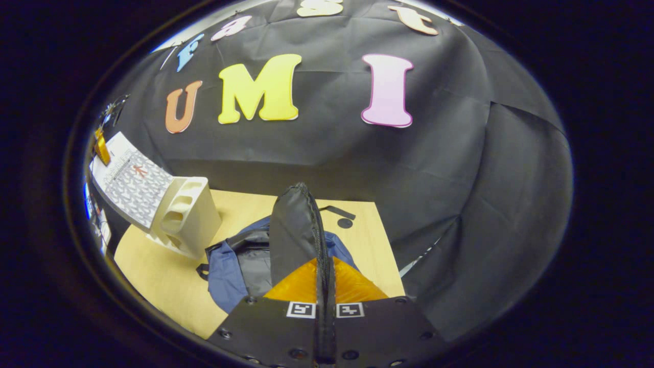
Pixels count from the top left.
Prompt: Find the schoolbag and give the pixel.
Response: (x=239, y=265)

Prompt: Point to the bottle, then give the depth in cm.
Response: No bottle in view, so I can't say.

